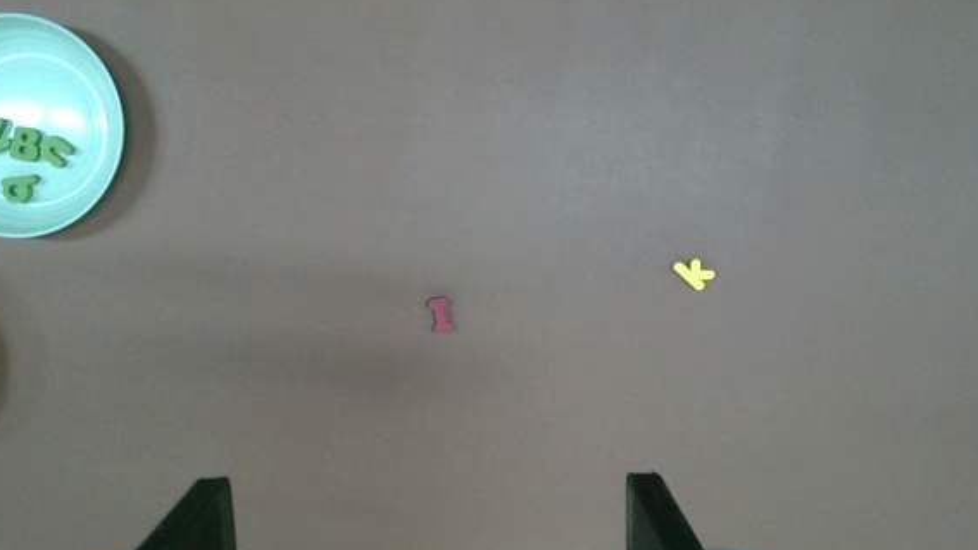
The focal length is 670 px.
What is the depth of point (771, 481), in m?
0.619
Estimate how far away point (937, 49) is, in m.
0.591
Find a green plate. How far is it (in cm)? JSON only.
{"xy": [21, 116], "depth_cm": 60.9}
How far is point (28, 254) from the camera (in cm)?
62.3
